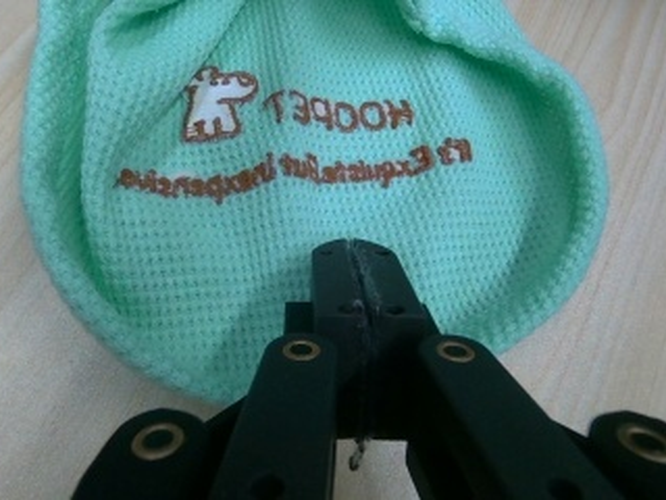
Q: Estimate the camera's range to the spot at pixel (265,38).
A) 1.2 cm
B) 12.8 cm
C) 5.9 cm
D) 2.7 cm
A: B
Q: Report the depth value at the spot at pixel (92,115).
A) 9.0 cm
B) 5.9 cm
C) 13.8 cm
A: A
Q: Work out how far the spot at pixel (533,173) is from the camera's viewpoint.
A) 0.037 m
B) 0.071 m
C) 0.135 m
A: C
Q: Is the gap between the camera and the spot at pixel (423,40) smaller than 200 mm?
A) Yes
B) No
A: A
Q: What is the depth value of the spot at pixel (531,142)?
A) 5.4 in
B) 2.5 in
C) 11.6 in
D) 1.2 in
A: A
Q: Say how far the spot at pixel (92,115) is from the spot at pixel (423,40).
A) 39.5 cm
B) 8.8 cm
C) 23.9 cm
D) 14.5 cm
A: B
